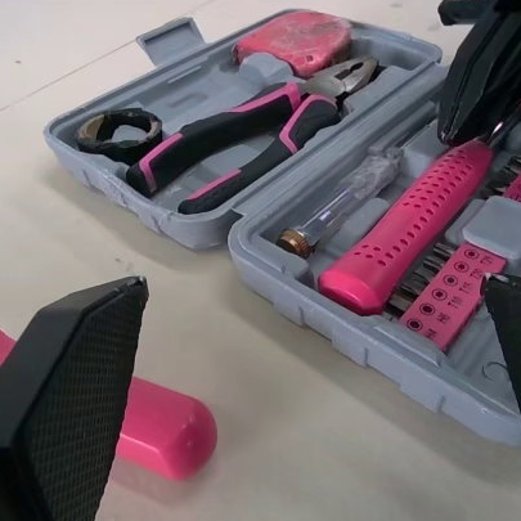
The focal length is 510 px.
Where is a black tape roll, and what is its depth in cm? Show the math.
Pixel: (94, 134)
Endpoints: (76, 136), (161, 136)
Span in pixels = 161 − 76 = 85 px
Actual span ≈ 4.2 cm
Depth = focal length × actual span ÷ span in pixels = 510 × 4.2 ÷ 85 = 25.2 cm
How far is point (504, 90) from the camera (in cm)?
20.0
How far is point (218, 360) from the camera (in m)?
0.17
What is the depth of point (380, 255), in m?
0.17
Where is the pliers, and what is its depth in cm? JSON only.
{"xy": [309, 104], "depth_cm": 24.5}
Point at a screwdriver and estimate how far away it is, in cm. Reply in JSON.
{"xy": [169, 429], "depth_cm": 13.6}
